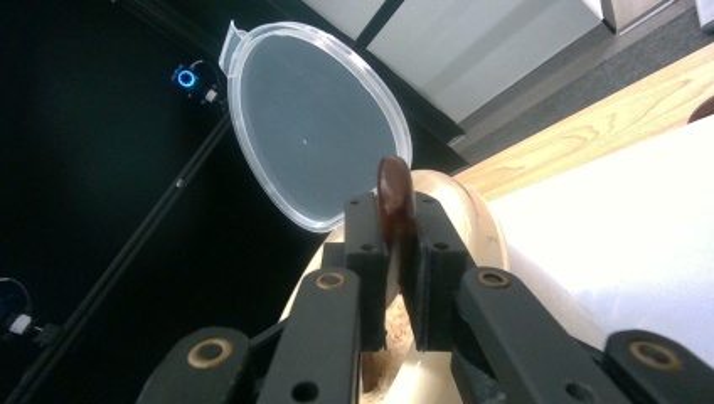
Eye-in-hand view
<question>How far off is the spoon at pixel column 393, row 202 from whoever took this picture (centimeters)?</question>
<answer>8.8 centimeters or so.</answer>
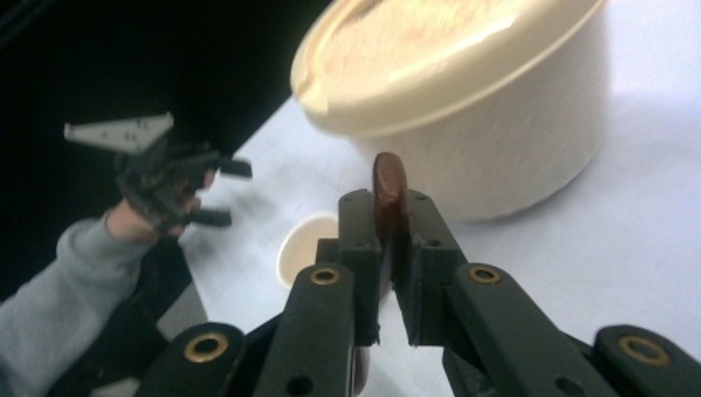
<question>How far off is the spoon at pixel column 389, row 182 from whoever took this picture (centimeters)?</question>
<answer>9.0 centimeters or so.</answer>
